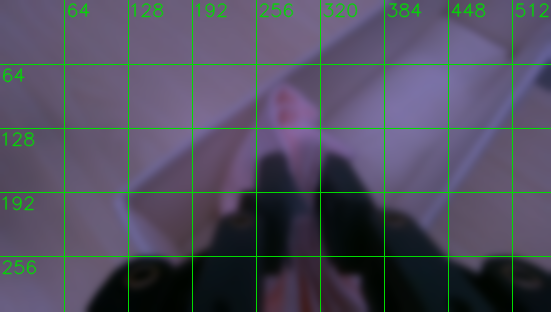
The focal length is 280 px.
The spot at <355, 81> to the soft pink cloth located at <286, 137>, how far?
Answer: 157 mm.
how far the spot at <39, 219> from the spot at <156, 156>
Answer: 93 mm.
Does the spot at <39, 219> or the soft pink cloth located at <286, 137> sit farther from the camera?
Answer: The spot at <39, 219>.
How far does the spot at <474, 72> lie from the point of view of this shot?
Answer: 281 mm.
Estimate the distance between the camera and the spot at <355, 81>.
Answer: 244 mm.
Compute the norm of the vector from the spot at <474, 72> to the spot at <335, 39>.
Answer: 202 mm.
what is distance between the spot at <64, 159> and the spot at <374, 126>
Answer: 265 mm.
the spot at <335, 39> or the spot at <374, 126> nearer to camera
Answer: The spot at <335, 39>.
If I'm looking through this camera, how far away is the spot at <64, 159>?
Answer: 233 mm.
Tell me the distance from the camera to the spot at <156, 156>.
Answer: 238 mm.
